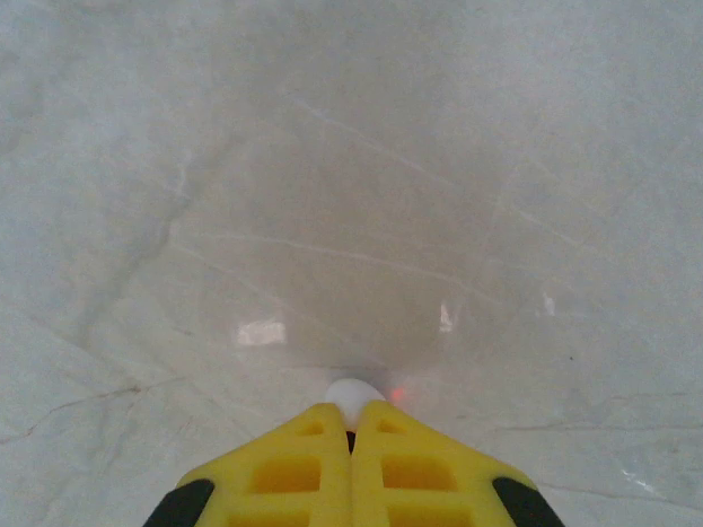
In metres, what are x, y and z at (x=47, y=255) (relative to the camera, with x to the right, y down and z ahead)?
(-0.064, -0.002, 0.092)

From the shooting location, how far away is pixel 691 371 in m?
0.099

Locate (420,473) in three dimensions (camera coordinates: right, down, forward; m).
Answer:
(0.011, 0.034, 0.072)

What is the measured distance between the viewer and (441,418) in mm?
108

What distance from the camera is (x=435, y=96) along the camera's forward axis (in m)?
0.075

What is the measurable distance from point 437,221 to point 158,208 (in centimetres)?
5.4

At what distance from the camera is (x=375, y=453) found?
70mm

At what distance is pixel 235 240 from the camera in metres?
0.089

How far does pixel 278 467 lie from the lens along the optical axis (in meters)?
0.071

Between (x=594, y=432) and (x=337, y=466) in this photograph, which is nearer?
(x=337, y=466)

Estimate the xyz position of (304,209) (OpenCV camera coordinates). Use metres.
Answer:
(-0.009, -0.010, 0.085)

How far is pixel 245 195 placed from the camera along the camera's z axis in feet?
0.277

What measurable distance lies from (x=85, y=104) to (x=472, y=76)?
2.67 inches

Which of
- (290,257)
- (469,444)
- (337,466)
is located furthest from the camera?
(469,444)

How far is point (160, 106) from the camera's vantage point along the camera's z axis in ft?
0.254

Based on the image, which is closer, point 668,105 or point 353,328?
point 668,105

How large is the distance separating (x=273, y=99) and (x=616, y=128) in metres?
0.059

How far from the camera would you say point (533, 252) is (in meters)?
0.088

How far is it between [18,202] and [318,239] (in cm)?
6.1

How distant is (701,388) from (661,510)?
0.043 m

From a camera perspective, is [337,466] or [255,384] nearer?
[337,466]

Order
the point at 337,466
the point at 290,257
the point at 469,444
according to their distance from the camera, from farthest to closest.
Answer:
the point at 469,444 > the point at 290,257 > the point at 337,466
